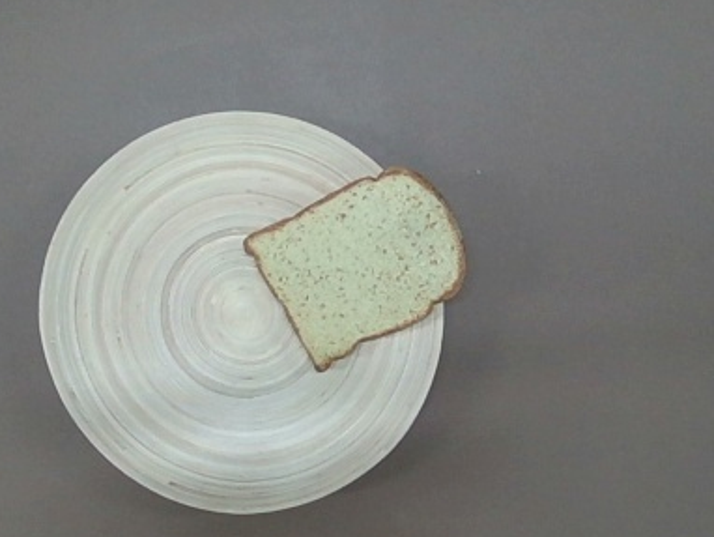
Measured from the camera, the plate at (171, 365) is 0.553 meters away.
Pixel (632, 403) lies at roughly 0.590 meters from the camera.
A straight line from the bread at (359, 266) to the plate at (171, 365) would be 0.168 meters long.
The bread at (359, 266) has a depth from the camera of 0.525 meters.
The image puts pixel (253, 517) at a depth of 0.574 meters.
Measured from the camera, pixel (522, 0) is 0.567 meters away.
